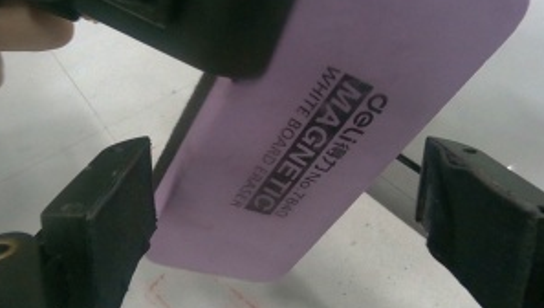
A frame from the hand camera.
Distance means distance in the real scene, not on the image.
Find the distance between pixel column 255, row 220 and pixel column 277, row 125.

I'd say 3.3 centimeters.

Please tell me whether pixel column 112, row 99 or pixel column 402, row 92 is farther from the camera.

Pixel column 112, row 99 sits farther back.

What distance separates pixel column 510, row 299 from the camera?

Around 7.5 centimeters.

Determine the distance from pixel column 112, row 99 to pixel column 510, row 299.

Straight line: 25.1 centimeters.

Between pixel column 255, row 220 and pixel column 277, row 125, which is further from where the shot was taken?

Pixel column 255, row 220 sits farther back.

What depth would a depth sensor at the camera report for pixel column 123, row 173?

Its depth is about 7.6 centimeters.

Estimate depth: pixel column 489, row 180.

I'd say 7.9 centimeters.

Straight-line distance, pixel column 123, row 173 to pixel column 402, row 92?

Around 6.1 centimeters.

